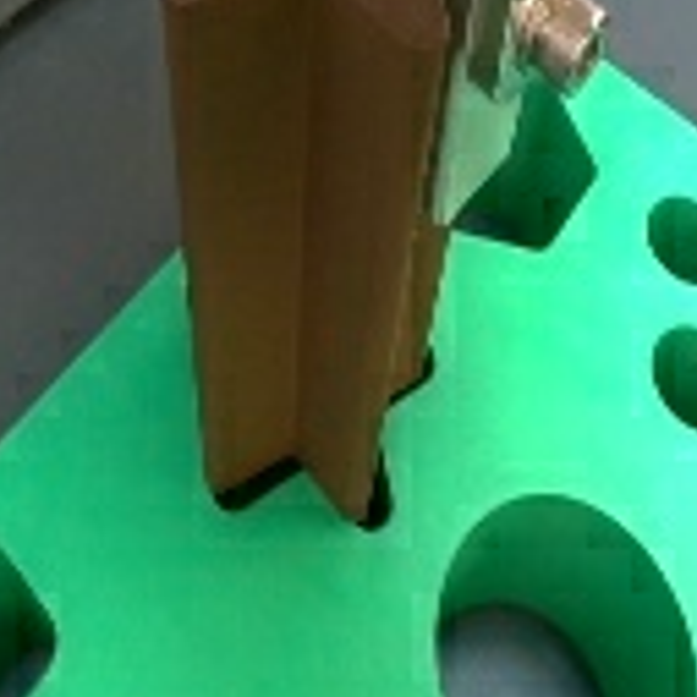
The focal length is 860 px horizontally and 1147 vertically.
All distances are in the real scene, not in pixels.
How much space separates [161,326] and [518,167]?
0.12 meters

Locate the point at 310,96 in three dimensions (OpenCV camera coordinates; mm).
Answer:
(-6, -28, 126)

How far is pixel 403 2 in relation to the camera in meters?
0.11

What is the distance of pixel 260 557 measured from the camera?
0.18m

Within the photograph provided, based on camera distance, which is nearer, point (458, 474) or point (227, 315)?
point (227, 315)

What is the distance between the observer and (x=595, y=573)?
204 mm

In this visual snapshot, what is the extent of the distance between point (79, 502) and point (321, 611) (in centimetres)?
5.4

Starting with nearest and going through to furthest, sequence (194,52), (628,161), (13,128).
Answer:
(194,52) < (628,161) < (13,128)

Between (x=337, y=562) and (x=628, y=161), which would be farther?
(x=628, y=161)

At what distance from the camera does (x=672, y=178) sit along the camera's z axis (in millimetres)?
231

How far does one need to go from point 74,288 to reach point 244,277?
13.7 cm

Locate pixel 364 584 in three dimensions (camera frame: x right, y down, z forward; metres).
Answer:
(0.003, 0.036, 0.181)

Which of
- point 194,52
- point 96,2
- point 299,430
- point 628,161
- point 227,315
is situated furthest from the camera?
point 96,2

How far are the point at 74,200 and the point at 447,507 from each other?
15.6 centimetres

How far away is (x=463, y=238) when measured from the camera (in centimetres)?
21.9

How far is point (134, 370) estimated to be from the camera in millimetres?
197

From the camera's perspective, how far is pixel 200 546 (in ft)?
0.60

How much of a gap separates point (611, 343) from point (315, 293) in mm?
90

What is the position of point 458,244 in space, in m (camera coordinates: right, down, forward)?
(0.028, -0.020, 0.218)

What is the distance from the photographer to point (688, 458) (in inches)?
7.76

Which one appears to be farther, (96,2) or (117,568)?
(96,2)

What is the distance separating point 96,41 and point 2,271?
0.08 metres

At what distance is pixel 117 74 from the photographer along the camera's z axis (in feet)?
0.99
